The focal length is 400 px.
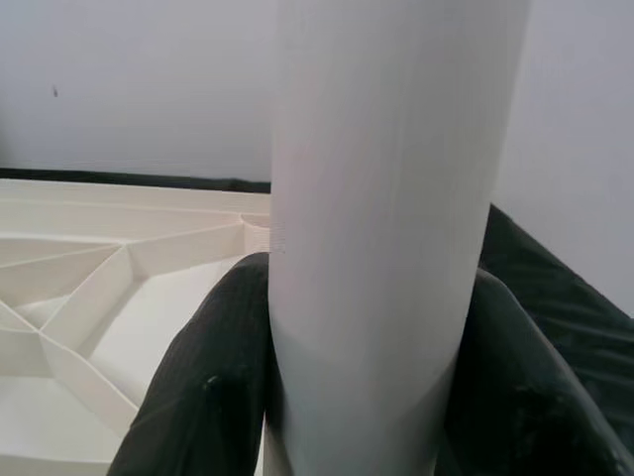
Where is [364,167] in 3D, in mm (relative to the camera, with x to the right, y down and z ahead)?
(7, -9, 54)

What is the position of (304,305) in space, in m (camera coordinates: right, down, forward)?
(-0.001, 0.011, 0.059)

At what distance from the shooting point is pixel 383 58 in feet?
0.17

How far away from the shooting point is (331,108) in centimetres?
5.5

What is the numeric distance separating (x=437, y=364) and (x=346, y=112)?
0.132ft

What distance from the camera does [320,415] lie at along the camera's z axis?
0.06 m

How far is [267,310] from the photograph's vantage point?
0.219 feet

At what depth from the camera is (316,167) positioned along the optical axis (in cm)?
5.6

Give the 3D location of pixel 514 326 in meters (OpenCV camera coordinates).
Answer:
(0.031, 0.015, 0.062)

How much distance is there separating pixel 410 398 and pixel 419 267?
0.071ft

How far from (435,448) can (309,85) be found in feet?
0.21

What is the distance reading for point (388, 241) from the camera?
0.180 feet

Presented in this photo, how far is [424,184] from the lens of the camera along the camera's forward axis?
5.4 centimetres

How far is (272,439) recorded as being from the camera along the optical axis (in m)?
0.07

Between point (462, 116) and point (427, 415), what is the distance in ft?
0.15

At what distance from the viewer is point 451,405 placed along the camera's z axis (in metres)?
0.07
